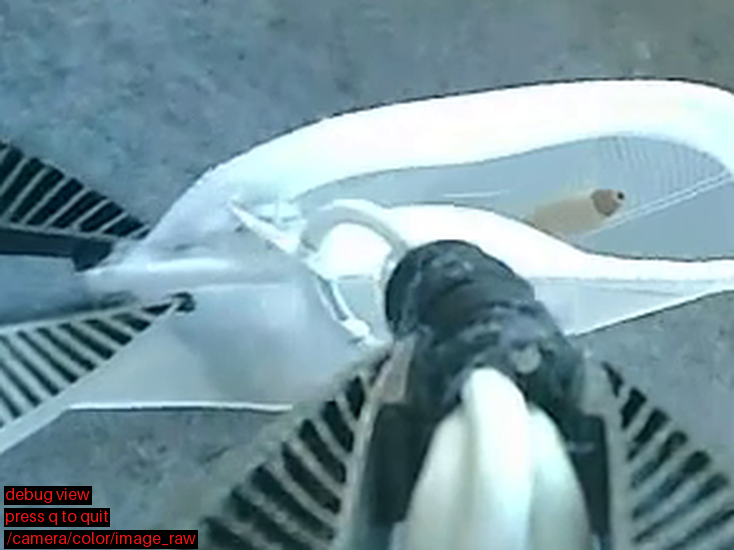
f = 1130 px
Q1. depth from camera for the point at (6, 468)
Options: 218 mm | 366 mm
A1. 366 mm

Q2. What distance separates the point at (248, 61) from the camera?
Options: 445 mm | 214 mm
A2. 445 mm

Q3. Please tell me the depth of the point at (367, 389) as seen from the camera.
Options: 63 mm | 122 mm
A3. 122 mm

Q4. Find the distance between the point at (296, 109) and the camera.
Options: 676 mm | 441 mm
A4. 441 mm

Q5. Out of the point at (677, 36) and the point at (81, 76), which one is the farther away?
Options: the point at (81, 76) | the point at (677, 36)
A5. the point at (677, 36)

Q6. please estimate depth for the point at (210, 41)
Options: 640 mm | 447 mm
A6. 447 mm

